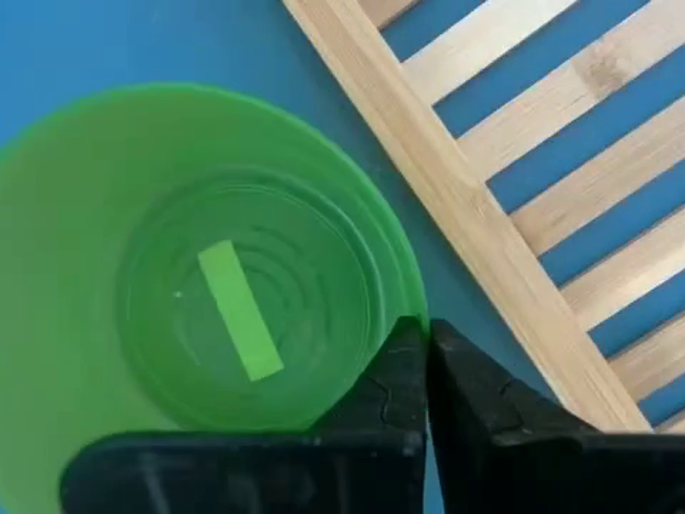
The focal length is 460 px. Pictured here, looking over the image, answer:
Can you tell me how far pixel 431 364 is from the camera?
8.4 cm

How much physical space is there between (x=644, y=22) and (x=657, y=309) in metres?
0.082

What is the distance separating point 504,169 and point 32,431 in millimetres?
149

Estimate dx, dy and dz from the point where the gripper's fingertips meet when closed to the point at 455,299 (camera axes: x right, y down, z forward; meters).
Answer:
(0.015, -0.006, 0.029)

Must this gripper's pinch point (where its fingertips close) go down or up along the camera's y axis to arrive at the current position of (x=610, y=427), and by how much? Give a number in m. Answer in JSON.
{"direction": "down", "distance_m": 0.029}

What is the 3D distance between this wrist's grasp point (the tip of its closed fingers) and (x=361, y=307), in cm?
3.3

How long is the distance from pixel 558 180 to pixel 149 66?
5.10 inches

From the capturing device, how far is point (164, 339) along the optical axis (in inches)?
5.79

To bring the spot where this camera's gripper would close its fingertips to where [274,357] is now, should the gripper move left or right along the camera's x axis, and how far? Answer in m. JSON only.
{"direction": "left", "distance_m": 0.040}

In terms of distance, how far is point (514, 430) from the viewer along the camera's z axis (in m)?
0.055

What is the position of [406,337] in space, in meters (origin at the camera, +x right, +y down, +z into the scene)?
(0.013, 0.016, 0.090)

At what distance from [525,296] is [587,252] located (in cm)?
2.5

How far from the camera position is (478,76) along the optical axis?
0.129m

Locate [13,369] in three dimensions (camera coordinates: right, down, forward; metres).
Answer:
(-0.089, 0.030, 0.131)

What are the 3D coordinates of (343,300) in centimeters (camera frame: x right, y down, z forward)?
(0.1, 1.3, 13.9)

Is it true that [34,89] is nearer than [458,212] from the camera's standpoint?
No

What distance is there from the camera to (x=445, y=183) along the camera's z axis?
0.409ft

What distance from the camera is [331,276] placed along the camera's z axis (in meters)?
0.139

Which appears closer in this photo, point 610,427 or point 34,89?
point 610,427

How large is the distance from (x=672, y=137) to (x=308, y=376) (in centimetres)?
12.8

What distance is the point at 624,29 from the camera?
123mm

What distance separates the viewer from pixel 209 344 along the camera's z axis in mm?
147

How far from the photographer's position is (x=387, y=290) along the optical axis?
0.134 m

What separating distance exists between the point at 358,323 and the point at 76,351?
0.082 meters
